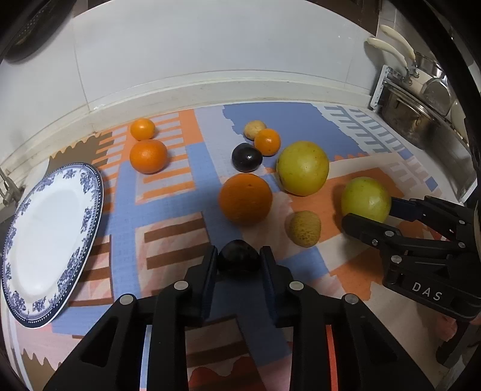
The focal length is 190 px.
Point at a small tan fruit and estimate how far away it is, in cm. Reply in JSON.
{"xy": [304, 228], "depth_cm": 12.6}
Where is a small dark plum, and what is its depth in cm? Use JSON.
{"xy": [238, 260], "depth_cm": 10.8}
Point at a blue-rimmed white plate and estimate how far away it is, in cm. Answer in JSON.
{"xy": [90, 186], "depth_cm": 15.4}
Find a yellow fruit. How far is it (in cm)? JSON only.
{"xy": [302, 167], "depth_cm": 14.3}
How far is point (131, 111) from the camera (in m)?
0.255
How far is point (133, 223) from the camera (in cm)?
14.4
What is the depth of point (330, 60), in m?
0.291
